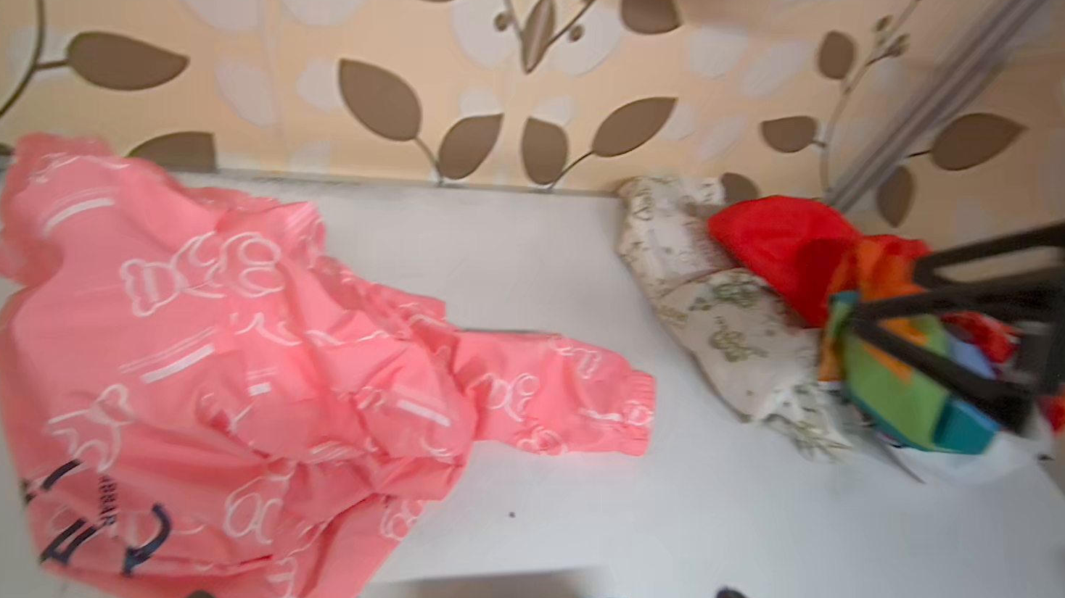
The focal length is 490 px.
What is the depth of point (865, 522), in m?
0.458
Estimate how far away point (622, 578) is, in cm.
38.4
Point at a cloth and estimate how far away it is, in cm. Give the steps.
Location: (786, 236)
Edges: (761, 277), (826, 206)
Size in the image = √((826 − 761)² + (277 − 206)²) = 96 px
Real size ≈ 10.8 cm
Distance from the camera = focal length × real size / size in the image = 490 × 10.8 / 96 = 55.1 cm
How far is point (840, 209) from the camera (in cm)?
83.0
